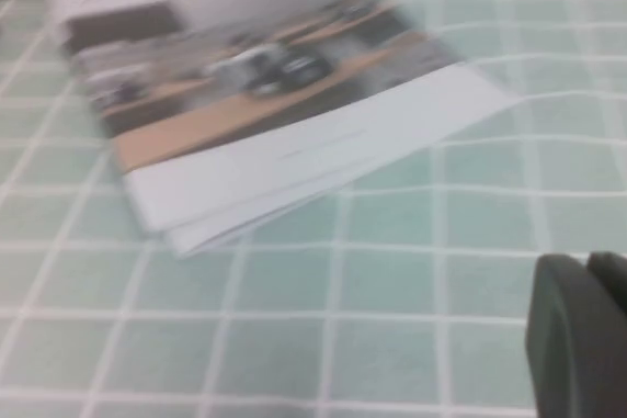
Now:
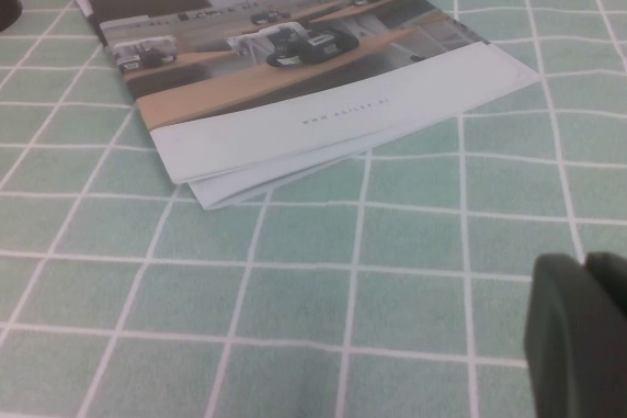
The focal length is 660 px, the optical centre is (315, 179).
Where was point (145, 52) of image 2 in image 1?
[119, 84]
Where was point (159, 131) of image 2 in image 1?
[135, 173]
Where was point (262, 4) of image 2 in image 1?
[237, 26]
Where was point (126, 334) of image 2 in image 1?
[102, 397]
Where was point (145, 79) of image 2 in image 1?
[121, 115]
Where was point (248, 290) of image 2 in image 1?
[223, 343]
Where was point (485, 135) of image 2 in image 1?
[460, 165]
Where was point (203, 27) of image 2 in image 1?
[178, 54]
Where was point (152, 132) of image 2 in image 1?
[129, 174]
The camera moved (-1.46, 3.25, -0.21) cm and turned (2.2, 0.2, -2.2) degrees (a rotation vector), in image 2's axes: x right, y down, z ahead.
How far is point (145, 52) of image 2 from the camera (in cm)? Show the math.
In image 1: (119, 84)
Lens distortion: small
With the camera's turn undone = (119, 84) rotated by (-2.2, -0.2, 2.2) degrees = (121, 102)
Shift in y = 102 - 52 = 50 px
Pixels from centre = 102 - 179 = -77 px
Depth = (focal length * move down - pixels from centre * move ahead) / shift = (660 * 3.25 - (-77) * (-0.21)) / 50 = (2145 - 16.17) / 50 = 2128.83 / 50 = 42.6 cm
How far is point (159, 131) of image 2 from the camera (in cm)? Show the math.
In image 1: (135, 173)
Lens distortion: small
With the camera's turn undone = (135, 173) rotated by (-2.2, -0.2, 2.2) degrees = (132, 191)
Shift in y = 191 - 131 = 60 px
Pixels from centre = 191 - 179 = 12 px
Depth = (focal length * move down - pixels from centre * move ahead) / shift = (660 * 3.25 - 12 * (-0.21)) / 60 = (2145 - (-2.52)) / 60 = 2147.52 / 60 = 35.8 cm
